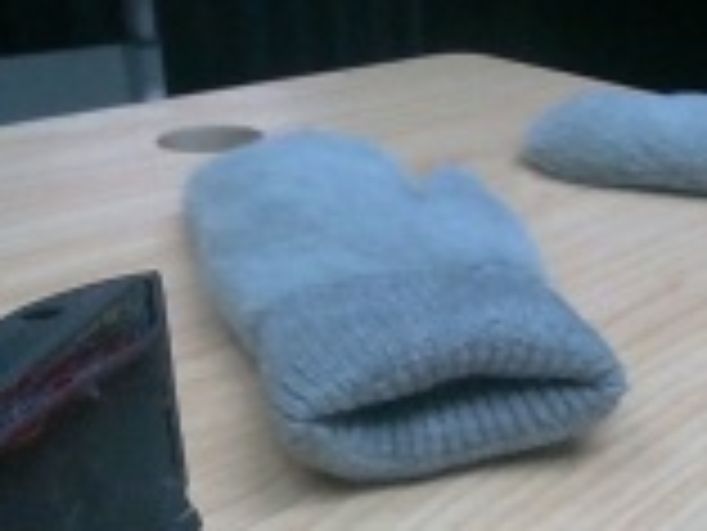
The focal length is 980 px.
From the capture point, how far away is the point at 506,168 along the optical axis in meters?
0.445

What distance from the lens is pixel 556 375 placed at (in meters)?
0.225

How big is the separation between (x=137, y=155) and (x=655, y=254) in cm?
24.8

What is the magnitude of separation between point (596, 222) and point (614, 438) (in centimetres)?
15.7

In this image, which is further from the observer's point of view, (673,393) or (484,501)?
(673,393)

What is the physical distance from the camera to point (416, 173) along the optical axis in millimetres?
443

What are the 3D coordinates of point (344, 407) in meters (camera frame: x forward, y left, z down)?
(0.222, 0.001, 0.032)

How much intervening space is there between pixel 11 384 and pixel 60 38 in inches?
71.46

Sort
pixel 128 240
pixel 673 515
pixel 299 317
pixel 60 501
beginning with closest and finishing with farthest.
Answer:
pixel 60 501
pixel 673 515
pixel 299 317
pixel 128 240

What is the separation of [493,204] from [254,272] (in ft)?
0.275

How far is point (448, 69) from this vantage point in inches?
25.42

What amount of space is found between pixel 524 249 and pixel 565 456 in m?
0.080

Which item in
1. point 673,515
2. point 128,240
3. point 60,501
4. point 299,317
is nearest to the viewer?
point 60,501

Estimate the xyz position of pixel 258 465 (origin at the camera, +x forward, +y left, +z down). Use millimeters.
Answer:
(240, 21, 48)

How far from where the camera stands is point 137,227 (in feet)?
1.281

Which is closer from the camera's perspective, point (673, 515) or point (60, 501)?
point (60, 501)

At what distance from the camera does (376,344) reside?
0.739 feet

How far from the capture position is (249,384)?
276 millimetres

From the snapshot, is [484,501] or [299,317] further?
[299,317]

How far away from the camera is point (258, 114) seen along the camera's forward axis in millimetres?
543

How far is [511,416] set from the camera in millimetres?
228

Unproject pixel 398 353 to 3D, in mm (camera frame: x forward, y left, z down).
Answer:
(222, -11, 20)

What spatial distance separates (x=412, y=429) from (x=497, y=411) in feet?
0.067
